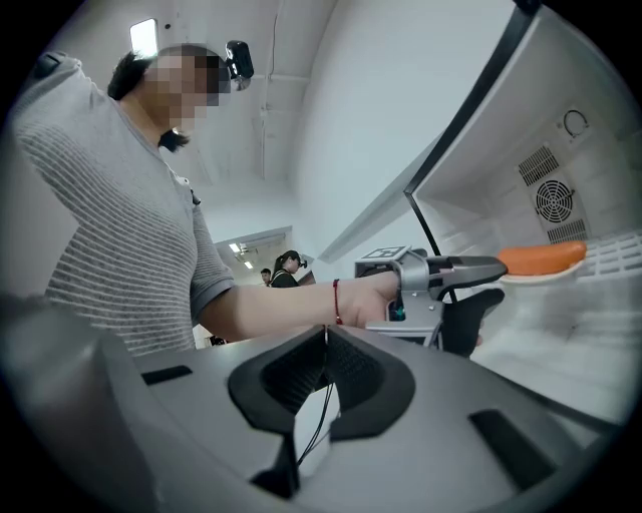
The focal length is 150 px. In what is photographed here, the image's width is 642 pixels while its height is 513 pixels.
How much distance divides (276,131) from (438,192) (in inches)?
96.54

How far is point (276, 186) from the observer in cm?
280.8

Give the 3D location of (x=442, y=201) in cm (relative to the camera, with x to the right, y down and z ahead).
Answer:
(27.6, -12.0, 28.4)

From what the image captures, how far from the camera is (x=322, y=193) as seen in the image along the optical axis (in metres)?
1.644

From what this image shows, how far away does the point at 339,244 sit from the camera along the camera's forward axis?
1.811 meters

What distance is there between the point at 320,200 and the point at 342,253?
692 mm

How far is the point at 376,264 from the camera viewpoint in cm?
18.3

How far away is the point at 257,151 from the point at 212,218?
142.4cm

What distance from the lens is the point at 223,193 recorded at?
2.460 m

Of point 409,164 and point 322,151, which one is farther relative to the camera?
point 322,151

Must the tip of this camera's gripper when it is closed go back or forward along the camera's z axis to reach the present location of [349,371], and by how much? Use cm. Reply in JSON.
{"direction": "back", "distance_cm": 2.8}

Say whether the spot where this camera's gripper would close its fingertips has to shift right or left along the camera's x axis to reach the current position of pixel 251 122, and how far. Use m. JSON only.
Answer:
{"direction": "left", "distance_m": 1.031}

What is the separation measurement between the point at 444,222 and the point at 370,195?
78.4 centimetres

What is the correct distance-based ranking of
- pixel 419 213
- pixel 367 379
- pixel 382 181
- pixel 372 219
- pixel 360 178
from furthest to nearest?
pixel 372 219, pixel 360 178, pixel 382 181, pixel 419 213, pixel 367 379

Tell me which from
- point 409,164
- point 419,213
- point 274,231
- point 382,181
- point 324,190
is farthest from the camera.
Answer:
point 274,231

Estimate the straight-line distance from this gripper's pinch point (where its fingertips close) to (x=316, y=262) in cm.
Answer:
244.3

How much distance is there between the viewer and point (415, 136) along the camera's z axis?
1.864 feet

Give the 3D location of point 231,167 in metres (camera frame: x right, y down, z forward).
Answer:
(-1.702, -1.607, 2.339)

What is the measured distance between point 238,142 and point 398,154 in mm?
2476

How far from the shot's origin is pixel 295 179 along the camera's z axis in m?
2.401

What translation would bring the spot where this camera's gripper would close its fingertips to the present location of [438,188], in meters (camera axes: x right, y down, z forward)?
(0.256, -0.193, 0.157)

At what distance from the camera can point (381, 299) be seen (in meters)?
0.148

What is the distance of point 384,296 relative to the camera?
14.8 centimetres

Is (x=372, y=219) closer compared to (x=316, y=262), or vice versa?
(x=372, y=219)

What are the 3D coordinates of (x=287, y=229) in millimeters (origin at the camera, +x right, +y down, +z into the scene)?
(-673, -459, 2811)

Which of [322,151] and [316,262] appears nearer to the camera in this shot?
[322,151]

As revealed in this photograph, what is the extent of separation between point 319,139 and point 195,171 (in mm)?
2317
